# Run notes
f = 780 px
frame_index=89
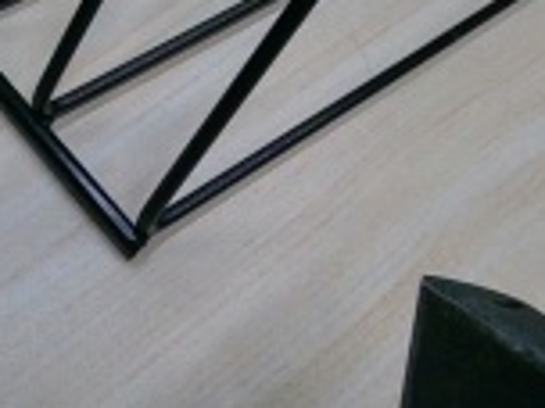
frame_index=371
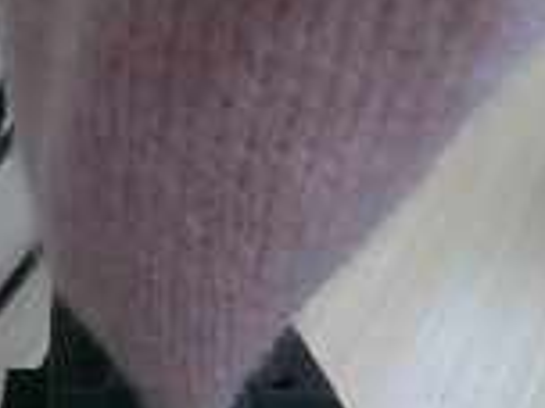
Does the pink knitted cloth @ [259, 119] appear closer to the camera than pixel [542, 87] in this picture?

Yep

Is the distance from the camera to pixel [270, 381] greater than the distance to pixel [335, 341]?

Nope

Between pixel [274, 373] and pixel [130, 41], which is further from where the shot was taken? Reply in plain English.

Pixel [274, 373] lies farther out.

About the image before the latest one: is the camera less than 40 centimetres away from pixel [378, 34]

Yep

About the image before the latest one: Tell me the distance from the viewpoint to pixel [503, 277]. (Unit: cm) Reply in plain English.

The camera is 17 centimetres from pixel [503, 277].

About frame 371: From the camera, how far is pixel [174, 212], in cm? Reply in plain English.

Somewhere near 7 centimetres.

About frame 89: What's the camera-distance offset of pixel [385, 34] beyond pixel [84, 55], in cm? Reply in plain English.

3 centimetres behind.

